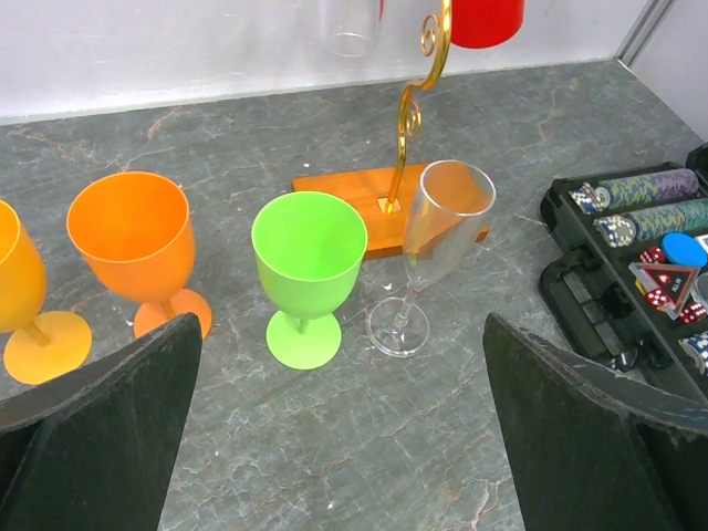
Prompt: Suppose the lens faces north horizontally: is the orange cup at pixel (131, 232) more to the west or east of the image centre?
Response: west

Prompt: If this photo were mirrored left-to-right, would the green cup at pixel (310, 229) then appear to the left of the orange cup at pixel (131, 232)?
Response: yes

